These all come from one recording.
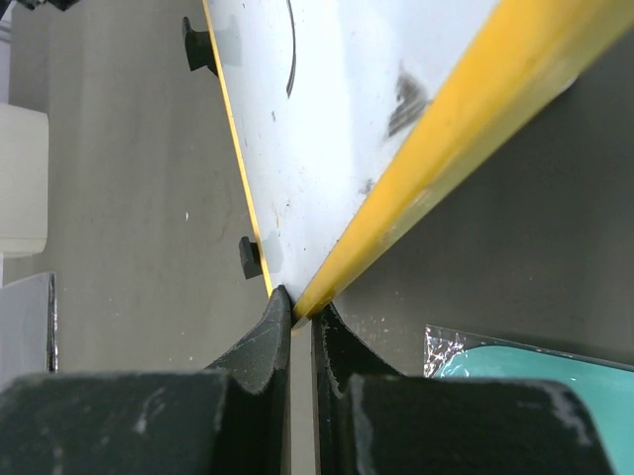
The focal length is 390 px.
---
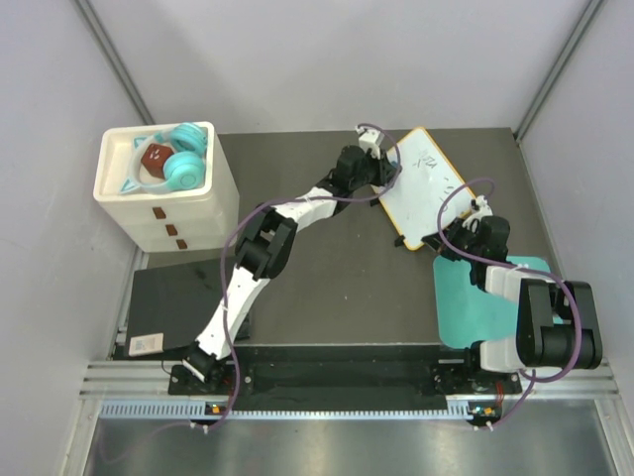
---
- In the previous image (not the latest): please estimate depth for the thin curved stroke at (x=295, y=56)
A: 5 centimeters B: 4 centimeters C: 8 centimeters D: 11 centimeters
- D: 11 centimeters
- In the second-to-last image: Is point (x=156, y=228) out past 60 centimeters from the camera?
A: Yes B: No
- B: No
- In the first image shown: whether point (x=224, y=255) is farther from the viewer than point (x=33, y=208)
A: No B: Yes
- A: No
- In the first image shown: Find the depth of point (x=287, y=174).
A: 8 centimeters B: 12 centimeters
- B: 12 centimeters
